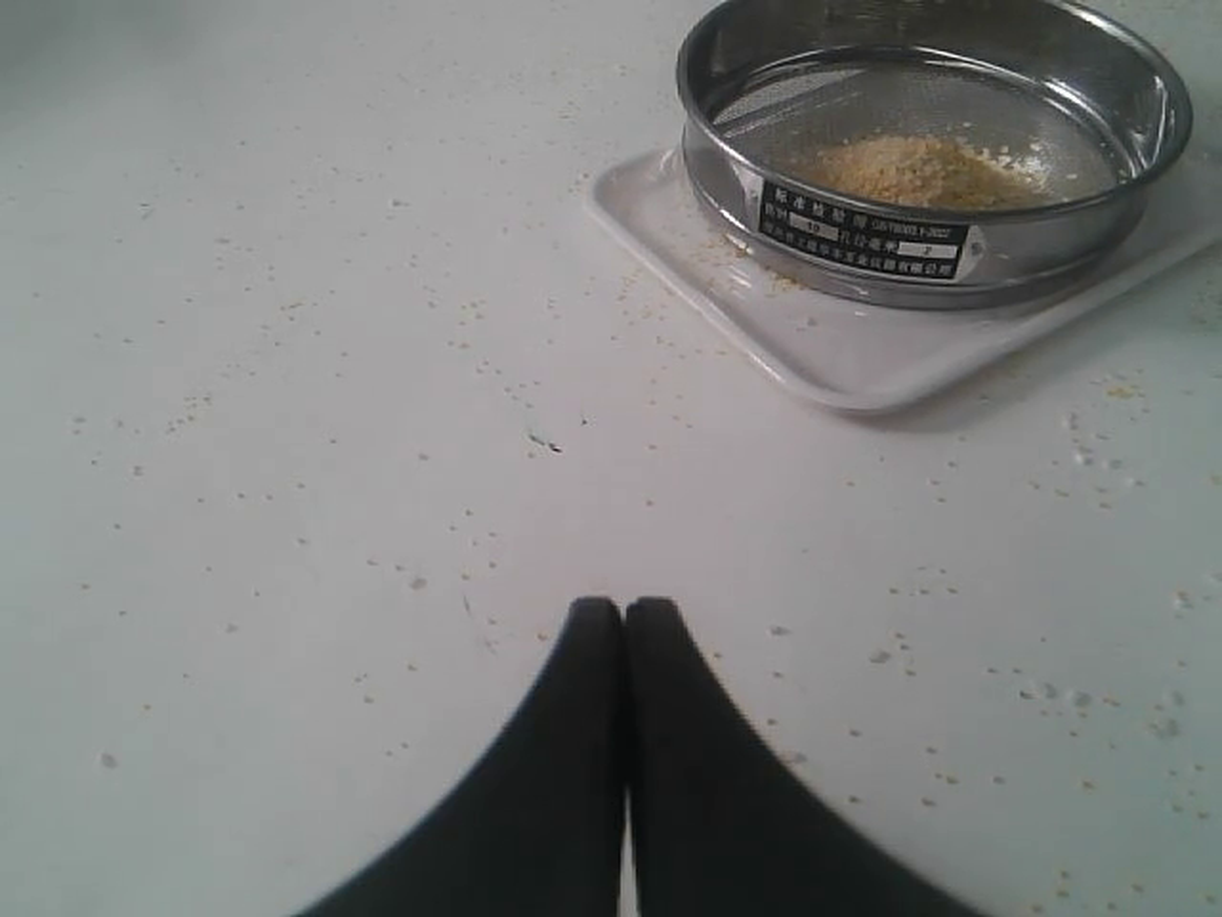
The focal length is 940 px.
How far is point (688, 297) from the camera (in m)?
0.368
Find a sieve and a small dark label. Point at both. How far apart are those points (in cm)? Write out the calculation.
Sieve: pixel (1041, 85), depth ~ 44.1 cm
Small dark label: pixel (860, 239), depth ~ 33.8 cm
Offset across the image ~ 14.3 cm
Depth offset = 44.1 - 33.8 = 10.3 cm
Total distance = sqrt(offset across the image**2 + depth offset**2) = sqrt(14.3**2 + 10.3**2) = 17.6 cm
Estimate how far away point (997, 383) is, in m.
0.335
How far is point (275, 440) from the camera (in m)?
0.323
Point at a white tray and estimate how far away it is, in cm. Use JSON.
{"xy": [846, 354], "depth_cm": 34.5}
